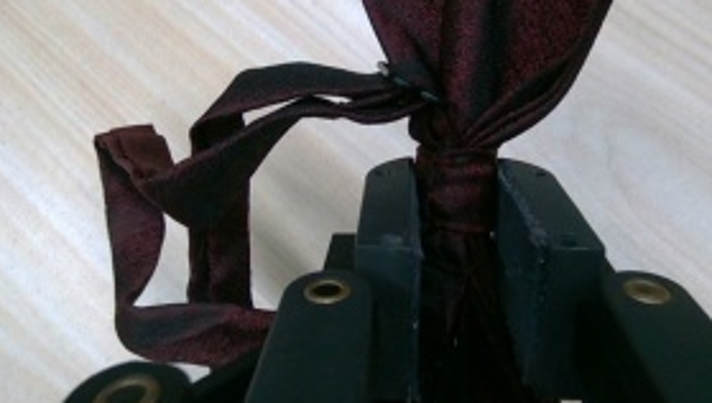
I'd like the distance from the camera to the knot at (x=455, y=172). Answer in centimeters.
9.4cm

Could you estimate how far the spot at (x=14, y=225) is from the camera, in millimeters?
203mm

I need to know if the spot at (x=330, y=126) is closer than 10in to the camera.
yes

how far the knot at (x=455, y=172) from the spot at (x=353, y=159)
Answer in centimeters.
10.2cm

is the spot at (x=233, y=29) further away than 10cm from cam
yes

